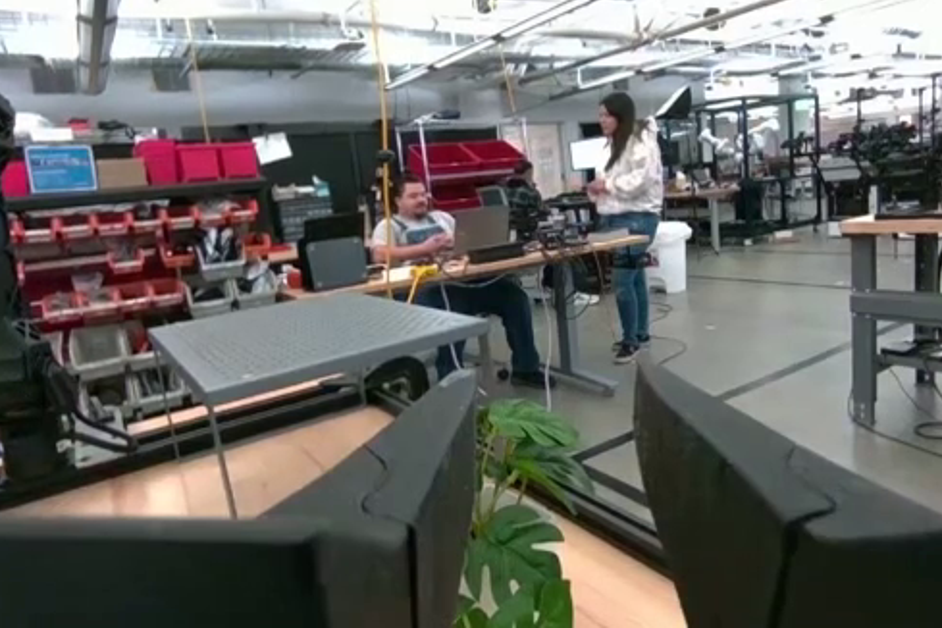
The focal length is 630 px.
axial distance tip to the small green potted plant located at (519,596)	6 inches.
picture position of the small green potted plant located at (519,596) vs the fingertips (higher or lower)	Lower.
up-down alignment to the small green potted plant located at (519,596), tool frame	Down by 8 inches.
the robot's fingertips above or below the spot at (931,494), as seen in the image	Above.
